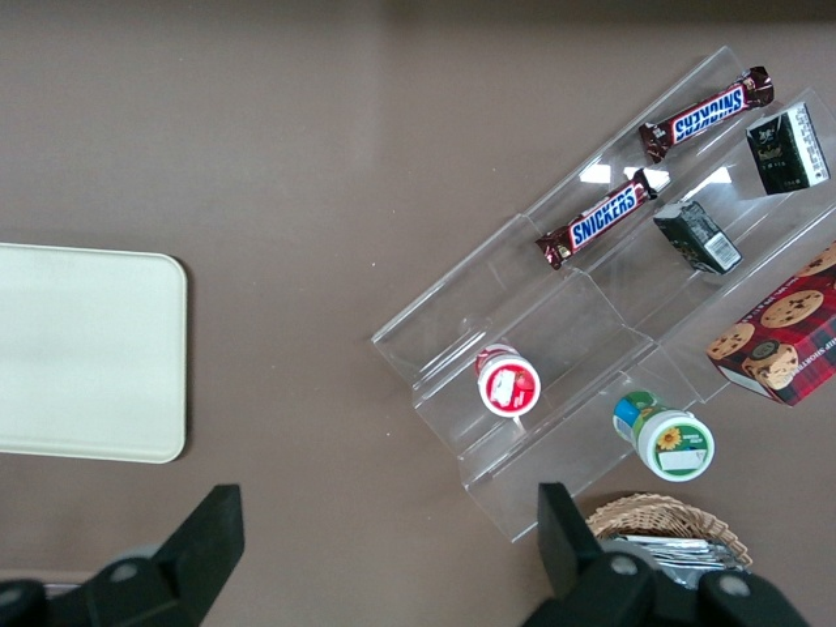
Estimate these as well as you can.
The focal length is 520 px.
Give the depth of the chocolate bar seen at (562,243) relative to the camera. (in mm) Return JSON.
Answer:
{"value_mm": 523}
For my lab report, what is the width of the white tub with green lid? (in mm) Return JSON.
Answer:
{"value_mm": 46}
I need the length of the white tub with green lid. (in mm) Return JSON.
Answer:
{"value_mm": 81}
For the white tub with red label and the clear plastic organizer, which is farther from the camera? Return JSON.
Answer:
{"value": "clear plastic organizer"}
